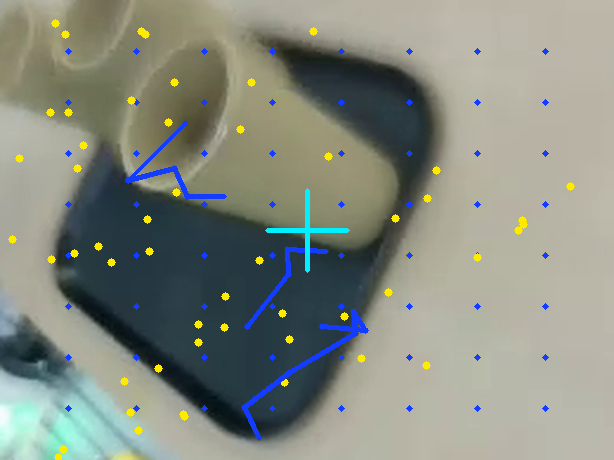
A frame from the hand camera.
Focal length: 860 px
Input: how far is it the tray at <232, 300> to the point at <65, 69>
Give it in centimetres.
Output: 19.6 centimeters.
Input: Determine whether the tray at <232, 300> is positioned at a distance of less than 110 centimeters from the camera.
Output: Yes.
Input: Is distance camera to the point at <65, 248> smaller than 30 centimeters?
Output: No.
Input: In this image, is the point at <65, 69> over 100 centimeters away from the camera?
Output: No.
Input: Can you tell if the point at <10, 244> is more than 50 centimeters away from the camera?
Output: Yes.
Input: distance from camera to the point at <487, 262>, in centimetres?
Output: 47.7 centimeters.
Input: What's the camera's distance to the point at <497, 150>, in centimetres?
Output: 49.5 centimeters.
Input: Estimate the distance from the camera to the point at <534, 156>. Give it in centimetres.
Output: 47.6 centimeters.
